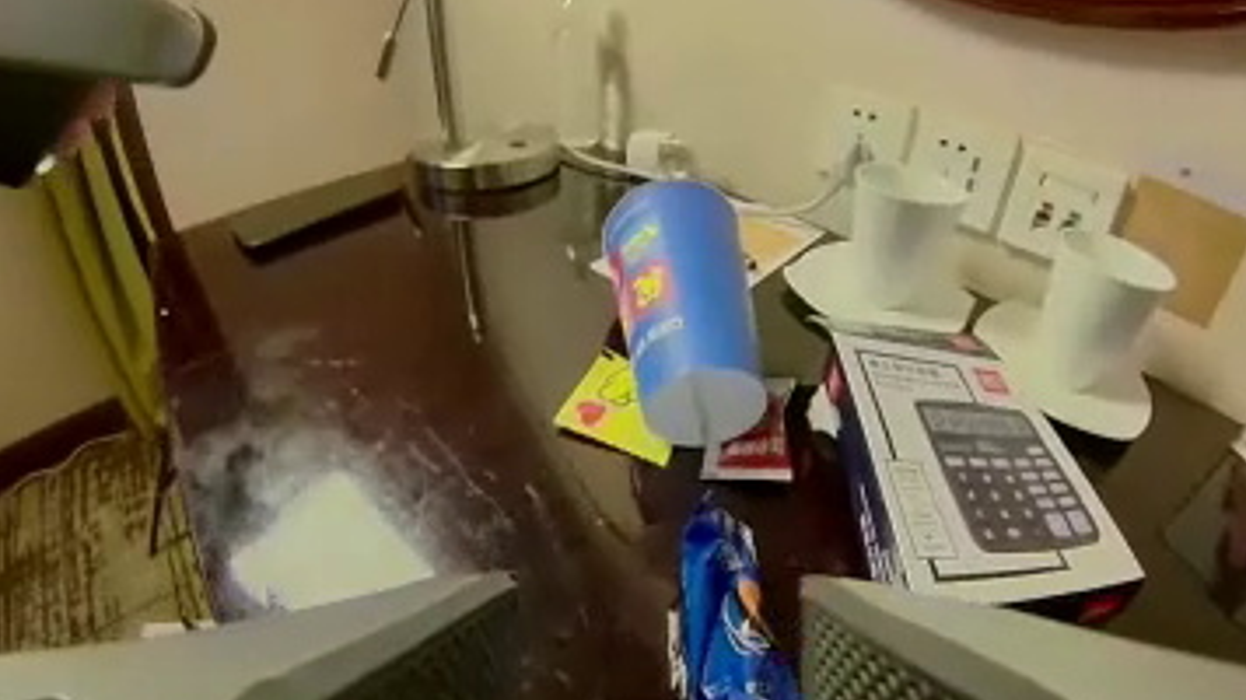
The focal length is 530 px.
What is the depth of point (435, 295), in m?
0.39
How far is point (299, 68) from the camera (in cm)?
89.0
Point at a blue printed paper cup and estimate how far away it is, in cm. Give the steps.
Location: (670, 243)
Endpoints: (625, 326), (752, 298)
Size in the image = √((752 − 625)² + (326 − 298)²) = 130 px
Physical size ≈ 6.9 cm
Distance = focal length × physical size / size in the image = 530 × 6.9 / 130 = 28.1 cm
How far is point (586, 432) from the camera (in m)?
0.28
